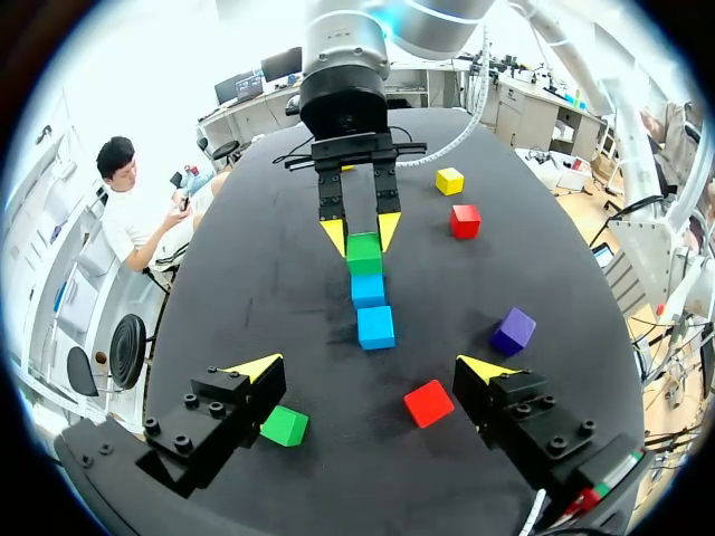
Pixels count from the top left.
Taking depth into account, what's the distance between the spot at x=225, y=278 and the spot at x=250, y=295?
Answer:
6.3 centimeters.
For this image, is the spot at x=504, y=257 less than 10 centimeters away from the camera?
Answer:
No.
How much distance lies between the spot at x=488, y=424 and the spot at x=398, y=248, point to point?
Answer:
23.6 centimeters.
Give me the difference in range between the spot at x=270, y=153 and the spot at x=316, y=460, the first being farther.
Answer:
35.6 centimeters.
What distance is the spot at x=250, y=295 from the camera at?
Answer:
26.9 centimeters.
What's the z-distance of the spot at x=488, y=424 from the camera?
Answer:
6.2 centimeters.
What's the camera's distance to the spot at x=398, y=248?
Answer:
28.3 centimeters.
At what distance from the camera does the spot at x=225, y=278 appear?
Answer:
29.0 centimeters.
